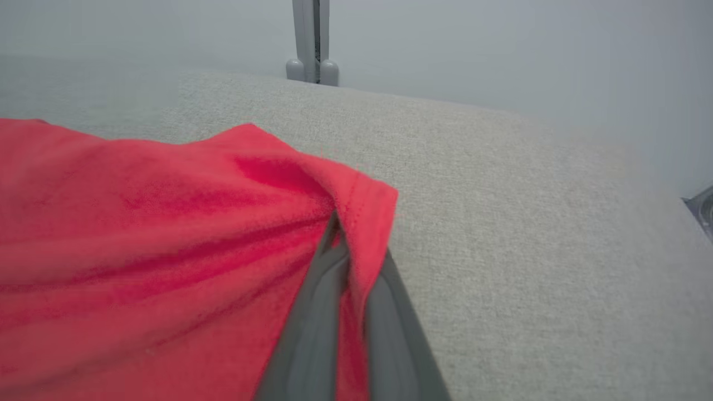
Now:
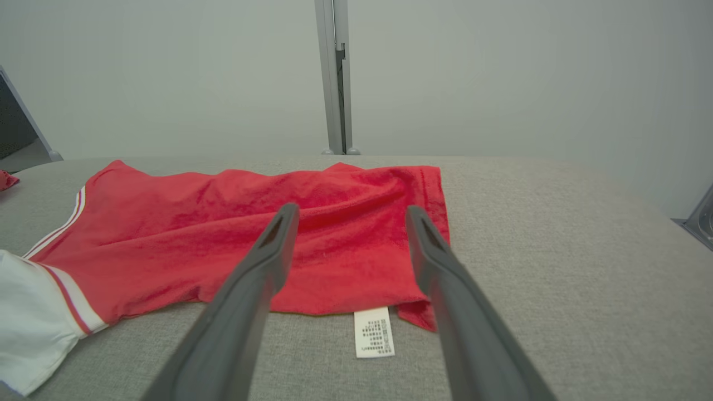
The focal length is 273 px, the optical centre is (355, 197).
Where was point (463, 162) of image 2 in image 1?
[470, 124]
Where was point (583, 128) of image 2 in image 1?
[628, 75]
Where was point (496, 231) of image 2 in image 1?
[498, 283]
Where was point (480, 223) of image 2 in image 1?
[476, 262]
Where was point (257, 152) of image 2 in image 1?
[199, 51]
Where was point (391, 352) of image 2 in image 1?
out of view
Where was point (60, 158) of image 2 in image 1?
out of view
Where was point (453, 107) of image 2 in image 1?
[471, 18]
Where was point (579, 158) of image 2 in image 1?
[607, 112]
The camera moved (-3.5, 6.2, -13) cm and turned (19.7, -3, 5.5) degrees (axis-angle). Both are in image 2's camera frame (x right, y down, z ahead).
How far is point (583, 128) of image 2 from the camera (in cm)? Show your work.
In image 1: (628, 75)
Lens distortion: too large to triangulate
Depth by eye ~ 63.2 cm
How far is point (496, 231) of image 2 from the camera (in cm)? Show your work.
In image 1: (498, 283)
Lens distortion: small
With the camera's turn undone = (498, 283) rotated by (-19.7, 3, -5.5) degrees = (561, 390)
Disparity in y = 390 - 231 = 159 px
Pixels from centre = 390 - 197 = 193 px
Depth = (focal length * move down - pixels from centre * move ahead) / disparity = (273 * 6.2 - 193 * (-13)) / 159 = (1692.6 - (-2509)) / 159 = 4201.6 / 159 = 26.4 cm
